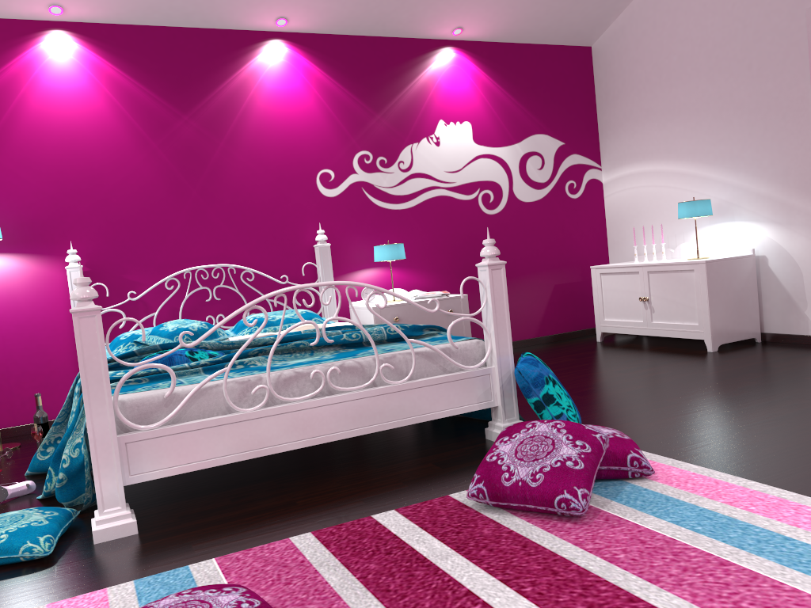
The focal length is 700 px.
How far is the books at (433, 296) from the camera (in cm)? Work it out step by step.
Endpoints: (414, 298), (448, 294)
True span ≈ 24.6 cm
Apparent span = √((448 − 414)² + (298 − 294)²) = 34 px
Distance from the camera = focal length × true span / apparent span = 700 × 24.6 / 34 = 506.5 cm
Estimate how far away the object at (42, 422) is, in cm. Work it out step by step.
Endpoints: (41, 396), (37, 443)
True span ≈ 25.9 cm
Apparent span = √((41 − 37)² + (443 − 396)²) = 47 px
Distance from the camera = focal length × true span / apparent span = 700 × 25.9 / 47 = 385.7 cm
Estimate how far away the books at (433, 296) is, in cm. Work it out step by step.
Endpoints: (414, 299), (448, 295)
True span ≈ 24.8 cm
Apparent span = √((448 − 414)² + (299 − 295)²) = 34 px
Distance from the camera = focal length × true span / apparent span = 700 × 24.8 / 34 = 510.6 cm
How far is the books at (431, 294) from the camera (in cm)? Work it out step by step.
Endpoints: (416, 295), (449, 294)
True span ≈ 24.2 cm
Apparent span = √((449 − 416)² + (295 − 294)²) = 33 px
Distance from the camera = focal length × true span / apparent span = 700 × 24.2 / 33 = 513.3 cm
